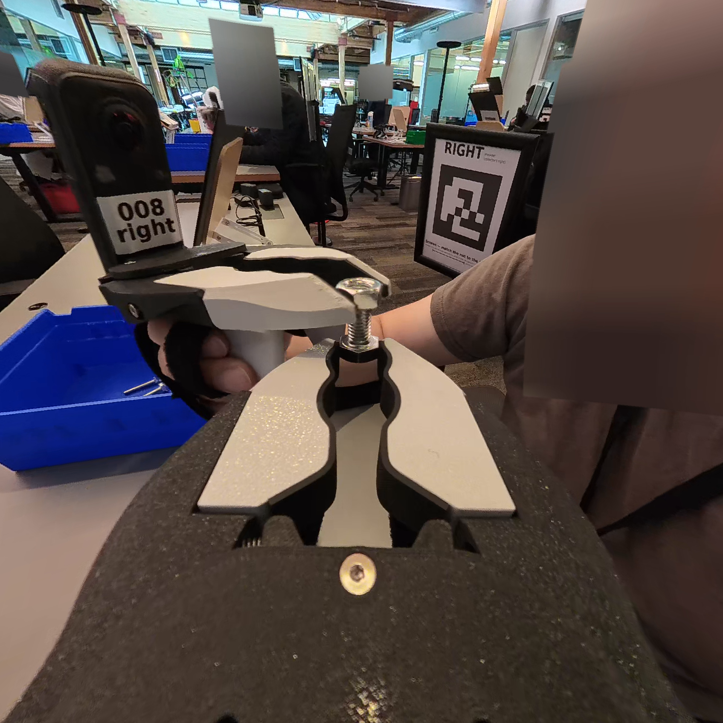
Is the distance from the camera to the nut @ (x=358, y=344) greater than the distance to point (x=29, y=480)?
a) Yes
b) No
b)
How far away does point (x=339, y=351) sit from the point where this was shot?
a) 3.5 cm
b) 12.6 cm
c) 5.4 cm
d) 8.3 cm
b)
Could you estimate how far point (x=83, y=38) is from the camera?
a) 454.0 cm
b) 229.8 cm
a)
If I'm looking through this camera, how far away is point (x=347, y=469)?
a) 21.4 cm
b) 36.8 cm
b)
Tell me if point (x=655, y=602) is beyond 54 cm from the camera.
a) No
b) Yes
a)
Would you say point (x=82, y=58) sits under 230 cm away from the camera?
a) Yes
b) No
b)
